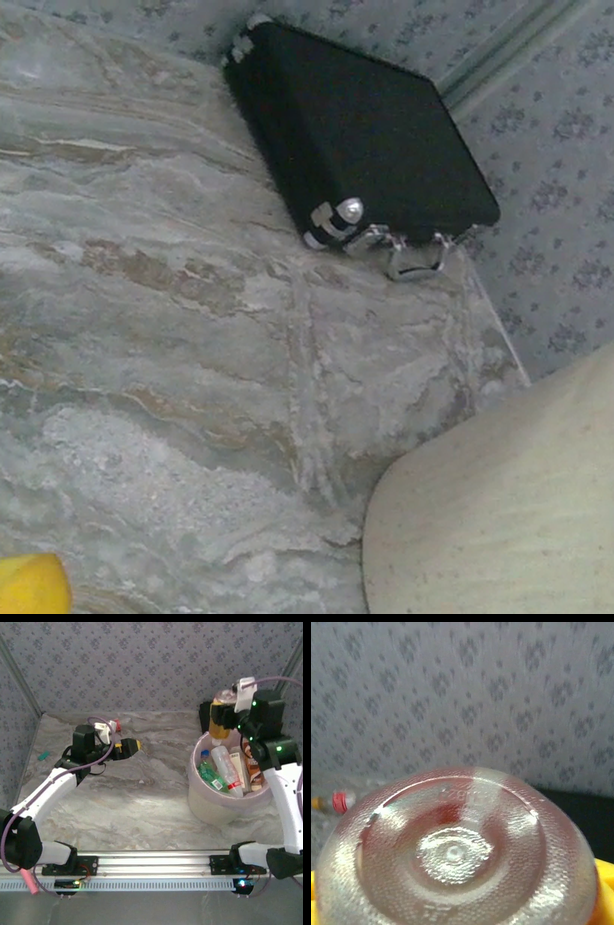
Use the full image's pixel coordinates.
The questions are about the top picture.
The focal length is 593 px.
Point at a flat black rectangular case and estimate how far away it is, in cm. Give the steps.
Location: (360, 138)
Endpoints: (297, 27), (426, 270)
Size in the image = sqrt((426 - 297)^2 + (270 - 27)^2) = 275 px
Physical size ≈ 26.5 cm
Distance from the camera = focal length * physical size / size in the image = 593 * 26.5 / 275 = 57.1 cm
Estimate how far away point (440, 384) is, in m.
0.575
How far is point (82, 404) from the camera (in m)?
0.325
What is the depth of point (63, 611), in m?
0.095
